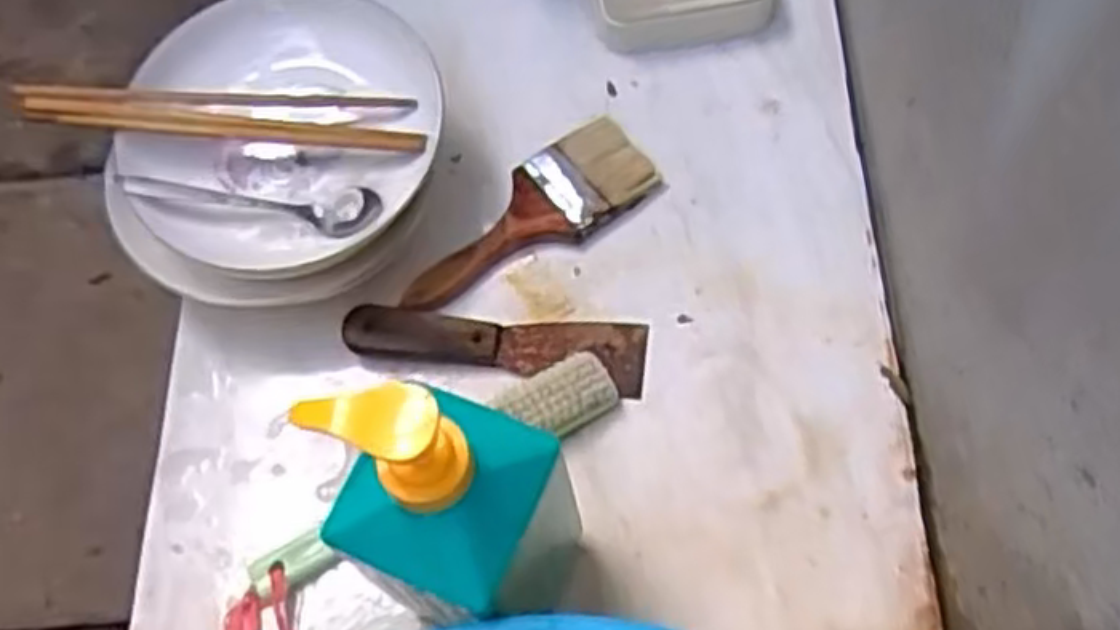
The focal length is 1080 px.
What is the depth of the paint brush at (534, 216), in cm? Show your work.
Edge pixels: (399, 304), (637, 145)
True size parallel to the image plane ≈ 18.9 cm
Size in the image = √((637 − 399)² + (304 − 145)²) = 286 px
Distance = focal length × true size ÷ size in the image = 1080 × 18.9 ÷ 286 = 71.4 cm
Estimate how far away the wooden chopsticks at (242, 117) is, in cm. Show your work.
Edge pixels: (24, 117), (424, 133)
True size parallel to the image plane ≈ 24.5 cm
Size in the image = √((424 − 24)² + (133 − 117)²) = 400 px
Distance = focal length × true size ÷ size in the image = 1080 × 24.5 ÷ 400 = 66.2 cm
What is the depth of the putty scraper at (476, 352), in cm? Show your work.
Edge pixels: (342, 340), (645, 361)
True size parallel to the image plane ≈ 18.9 cm
Size in the image = √((645 − 342)² + (361 − 340)²) = 304 px
Distance = focal length × true size ÷ size in the image = 1080 × 18.9 ÷ 304 = 67.1 cm
